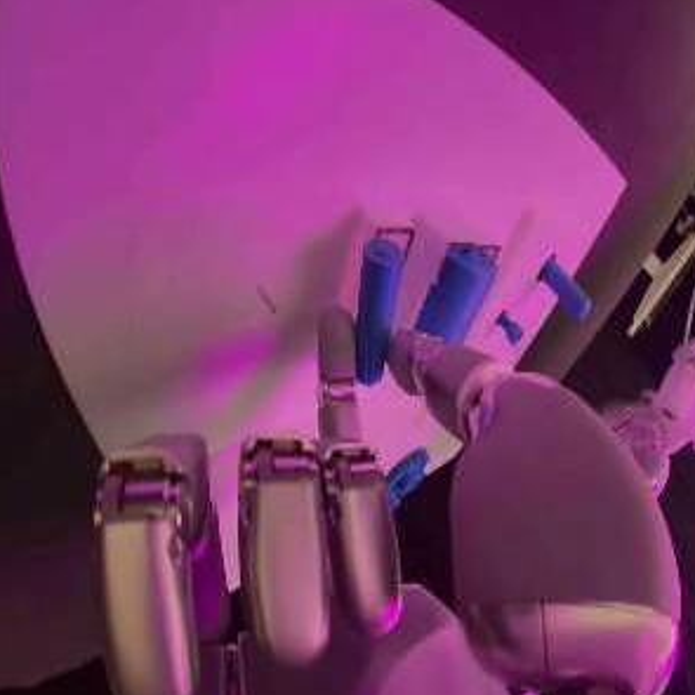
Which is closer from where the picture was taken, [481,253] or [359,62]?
[359,62]

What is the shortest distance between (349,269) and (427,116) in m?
0.060

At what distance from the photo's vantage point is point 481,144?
128 mm

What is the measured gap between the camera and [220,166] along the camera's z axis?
8.7 centimetres

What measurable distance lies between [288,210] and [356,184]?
27 millimetres

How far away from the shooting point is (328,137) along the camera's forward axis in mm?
99

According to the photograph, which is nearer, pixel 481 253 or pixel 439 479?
pixel 481 253

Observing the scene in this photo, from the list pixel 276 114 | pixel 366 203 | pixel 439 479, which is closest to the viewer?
pixel 276 114

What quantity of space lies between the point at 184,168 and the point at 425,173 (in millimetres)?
91

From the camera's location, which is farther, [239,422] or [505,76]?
[239,422]

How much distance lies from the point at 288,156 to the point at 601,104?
0.652 feet

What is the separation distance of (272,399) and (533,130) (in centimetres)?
17.6

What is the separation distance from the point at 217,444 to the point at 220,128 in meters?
0.119

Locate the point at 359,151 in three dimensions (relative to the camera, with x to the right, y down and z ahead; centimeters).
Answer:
(0.3, -5.6, 10.7)

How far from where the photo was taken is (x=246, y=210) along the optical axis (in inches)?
3.94

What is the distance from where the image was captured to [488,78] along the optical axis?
0.108 meters

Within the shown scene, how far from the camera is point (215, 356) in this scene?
126 millimetres

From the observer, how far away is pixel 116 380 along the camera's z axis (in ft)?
0.341

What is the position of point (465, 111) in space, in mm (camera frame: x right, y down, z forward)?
(45, -80, 114)

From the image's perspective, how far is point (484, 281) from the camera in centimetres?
13.4

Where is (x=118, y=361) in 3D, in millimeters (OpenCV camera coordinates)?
(-83, 1, 101)

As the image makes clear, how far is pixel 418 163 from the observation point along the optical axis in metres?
0.121

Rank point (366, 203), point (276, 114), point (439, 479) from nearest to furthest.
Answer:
point (276, 114), point (366, 203), point (439, 479)
